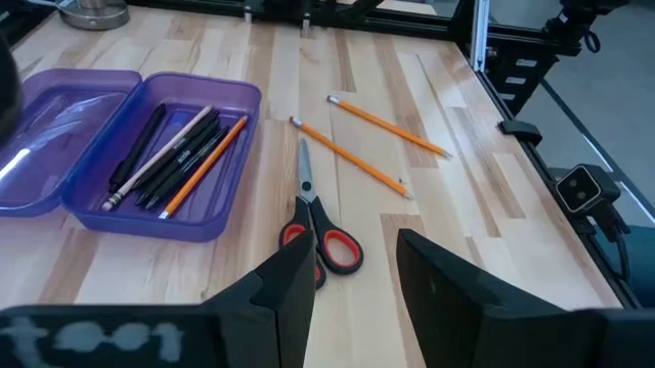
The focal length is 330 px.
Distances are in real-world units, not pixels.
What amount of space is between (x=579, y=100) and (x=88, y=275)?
3.00 meters

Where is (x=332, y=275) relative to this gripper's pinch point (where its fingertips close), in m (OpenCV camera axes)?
(-0.008, 0.061, 0.192)

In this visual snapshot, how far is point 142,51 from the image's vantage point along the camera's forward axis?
0.50 m

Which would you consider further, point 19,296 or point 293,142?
point 293,142

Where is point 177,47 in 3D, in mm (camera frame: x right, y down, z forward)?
(-240, -221, 519)

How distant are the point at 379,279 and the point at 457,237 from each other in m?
0.11

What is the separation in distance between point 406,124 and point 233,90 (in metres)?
0.24

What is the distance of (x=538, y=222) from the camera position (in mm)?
382

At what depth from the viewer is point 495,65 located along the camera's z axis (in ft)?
2.36

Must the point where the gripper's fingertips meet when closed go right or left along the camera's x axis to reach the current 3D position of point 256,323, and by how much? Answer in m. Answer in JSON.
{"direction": "left", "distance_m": 0.020}

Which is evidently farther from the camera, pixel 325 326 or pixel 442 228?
pixel 442 228

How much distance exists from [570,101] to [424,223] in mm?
2656

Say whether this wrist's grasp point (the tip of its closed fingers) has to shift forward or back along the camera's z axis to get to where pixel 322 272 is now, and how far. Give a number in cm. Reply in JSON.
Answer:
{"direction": "forward", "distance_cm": 18.6}

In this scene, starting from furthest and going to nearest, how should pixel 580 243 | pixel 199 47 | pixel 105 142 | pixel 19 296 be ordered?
pixel 199 47 → pixel 580 243 → pixel 105 142 → pixel 19 296

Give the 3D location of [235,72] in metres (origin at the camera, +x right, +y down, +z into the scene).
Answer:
(-0.141, -0.173, 0.497)

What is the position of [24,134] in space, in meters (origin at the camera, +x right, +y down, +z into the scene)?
(-0.335, -0.058, 0.359)

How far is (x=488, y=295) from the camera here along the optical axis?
0.06 m

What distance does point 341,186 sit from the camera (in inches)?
14.76

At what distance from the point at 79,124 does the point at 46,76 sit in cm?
9.3

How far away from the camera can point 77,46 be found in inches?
18.98

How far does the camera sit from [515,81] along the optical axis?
2.456 feet

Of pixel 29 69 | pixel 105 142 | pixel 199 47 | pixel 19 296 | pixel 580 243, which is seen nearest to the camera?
pixel 19 296

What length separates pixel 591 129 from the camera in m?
2.15

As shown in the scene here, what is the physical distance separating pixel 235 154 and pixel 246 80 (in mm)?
160

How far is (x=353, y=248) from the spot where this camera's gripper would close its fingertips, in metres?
0.21

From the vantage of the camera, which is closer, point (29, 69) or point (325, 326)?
point (325, 326)

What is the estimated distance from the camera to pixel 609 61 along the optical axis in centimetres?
291.5
